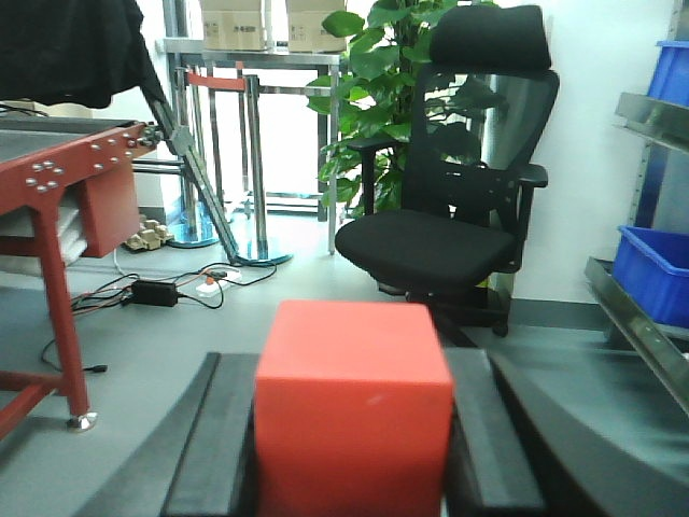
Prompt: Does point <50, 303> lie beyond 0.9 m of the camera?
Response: yes

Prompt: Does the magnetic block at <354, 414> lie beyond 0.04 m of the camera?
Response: yes

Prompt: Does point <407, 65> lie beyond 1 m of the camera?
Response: yes

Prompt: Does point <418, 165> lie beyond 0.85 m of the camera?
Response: yes

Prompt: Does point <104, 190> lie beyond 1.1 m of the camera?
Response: yes

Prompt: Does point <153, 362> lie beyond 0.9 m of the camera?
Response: yes

